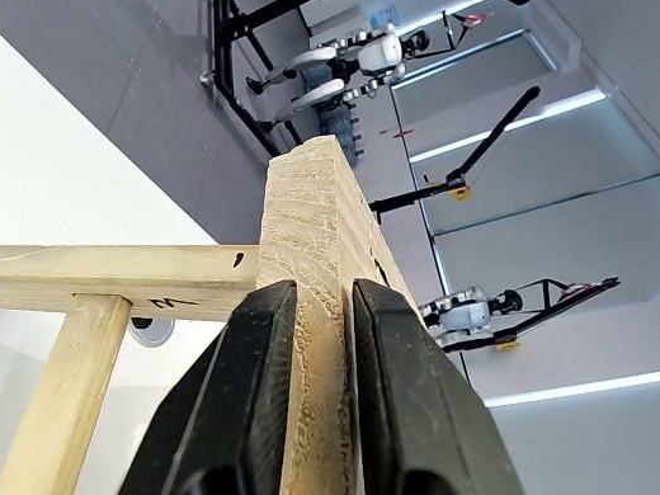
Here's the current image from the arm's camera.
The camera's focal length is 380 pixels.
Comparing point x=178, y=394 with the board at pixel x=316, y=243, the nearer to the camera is point x=178, y=394.
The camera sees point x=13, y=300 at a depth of 0.183 m.
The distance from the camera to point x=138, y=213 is 0.366 m.
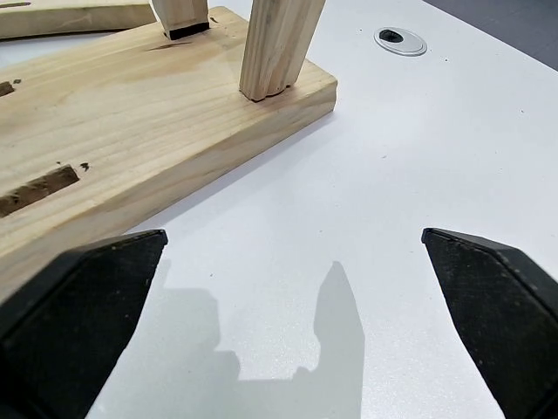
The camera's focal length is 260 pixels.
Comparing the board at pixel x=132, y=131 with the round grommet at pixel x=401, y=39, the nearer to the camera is the board.
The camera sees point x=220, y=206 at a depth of 0.163 m.
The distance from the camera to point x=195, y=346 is 0.123 m.
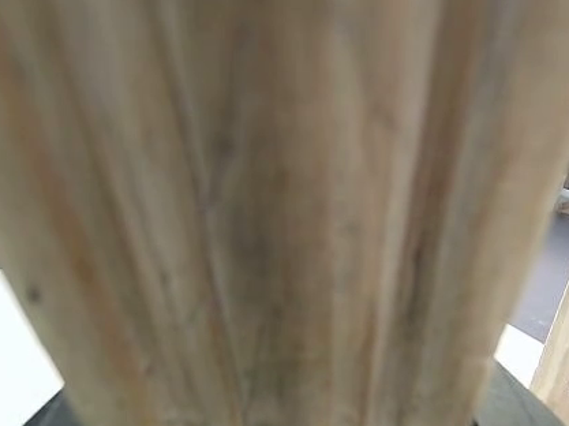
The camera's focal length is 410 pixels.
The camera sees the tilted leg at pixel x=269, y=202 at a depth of 0.044 m.
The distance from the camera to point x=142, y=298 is 0.047 m.
